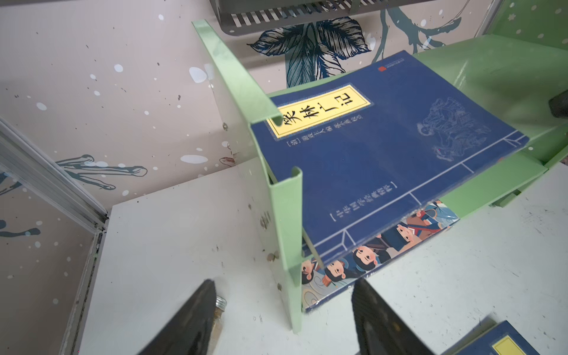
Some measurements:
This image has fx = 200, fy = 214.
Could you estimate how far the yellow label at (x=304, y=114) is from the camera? Depth: 17.1 cm.
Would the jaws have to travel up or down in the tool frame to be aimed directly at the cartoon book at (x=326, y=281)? For pointing at the cartoon book at (x=326, y=281), the required vertical shift in the end effector's frame is down.
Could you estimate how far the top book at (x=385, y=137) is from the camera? Depth: 15.4 cm.
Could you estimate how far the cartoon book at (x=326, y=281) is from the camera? Depth: 22.4 cm.
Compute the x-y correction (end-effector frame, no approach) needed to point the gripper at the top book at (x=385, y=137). Needs 8.1 cm to the right and 4.2 cm up to point at the top book at (x=385, y=137).
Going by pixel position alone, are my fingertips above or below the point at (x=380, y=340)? The fingertips appear above the point at (x=380, y=340) in the picture.
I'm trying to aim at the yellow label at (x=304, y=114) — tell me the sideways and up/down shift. Shift 2.1 cm to the right and 5.3 cm up.
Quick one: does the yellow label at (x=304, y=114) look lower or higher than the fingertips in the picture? The yellow label at (x=304, y=114) is higher in the picture.
